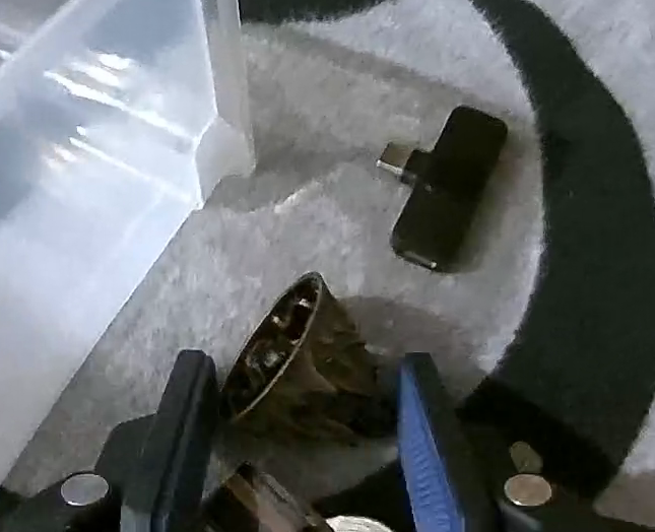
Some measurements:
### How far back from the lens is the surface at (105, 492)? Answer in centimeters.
~7.9 cm

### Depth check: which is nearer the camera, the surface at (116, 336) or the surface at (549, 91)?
the surface at (116, 336)

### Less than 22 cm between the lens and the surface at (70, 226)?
yes

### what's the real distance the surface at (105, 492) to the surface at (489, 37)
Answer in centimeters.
~15.7 cm

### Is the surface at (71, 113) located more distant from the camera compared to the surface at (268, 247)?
no

